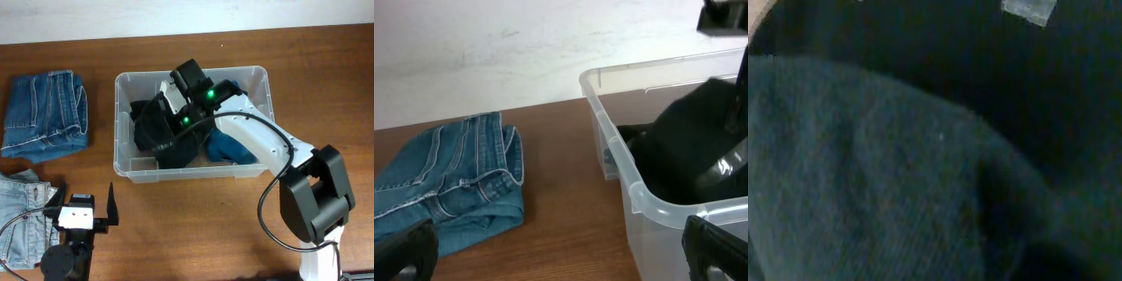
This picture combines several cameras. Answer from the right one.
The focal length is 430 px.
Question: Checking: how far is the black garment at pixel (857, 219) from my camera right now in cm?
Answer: 7.7 cm.

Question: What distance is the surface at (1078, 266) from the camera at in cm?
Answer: 12.9 cm.

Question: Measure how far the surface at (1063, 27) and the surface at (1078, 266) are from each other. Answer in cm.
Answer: 6.5 cm.

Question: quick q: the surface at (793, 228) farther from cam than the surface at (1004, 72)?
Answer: No.

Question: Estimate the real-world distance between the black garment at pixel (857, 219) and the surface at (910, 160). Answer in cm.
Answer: 1.6 cm.

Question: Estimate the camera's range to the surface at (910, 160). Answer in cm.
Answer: 8.6 cm.

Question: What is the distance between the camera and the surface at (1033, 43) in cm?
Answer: 12.2 cm.

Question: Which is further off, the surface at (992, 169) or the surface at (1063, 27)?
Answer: The surface at (1063, 27).

